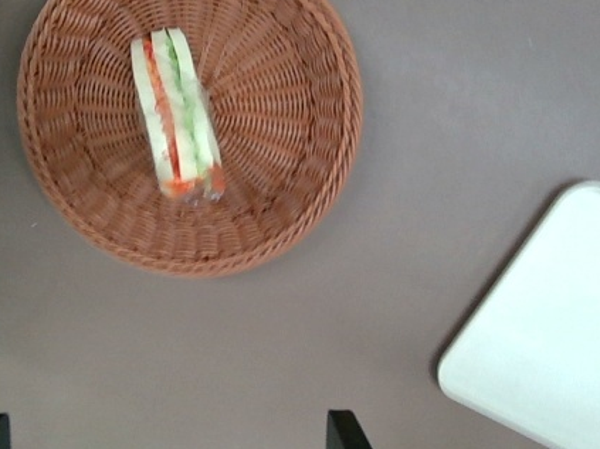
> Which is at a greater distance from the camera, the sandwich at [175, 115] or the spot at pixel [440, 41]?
the spot at pixel [440, 41]
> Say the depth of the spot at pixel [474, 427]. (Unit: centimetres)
roughly 64.1 centimetres
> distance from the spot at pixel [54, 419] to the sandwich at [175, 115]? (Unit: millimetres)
roughly 397 millimetres
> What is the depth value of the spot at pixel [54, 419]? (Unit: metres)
roughly 0.599 metres
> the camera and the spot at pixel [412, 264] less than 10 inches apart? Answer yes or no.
no
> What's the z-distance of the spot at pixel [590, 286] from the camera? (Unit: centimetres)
roughly 59.5 centimetres
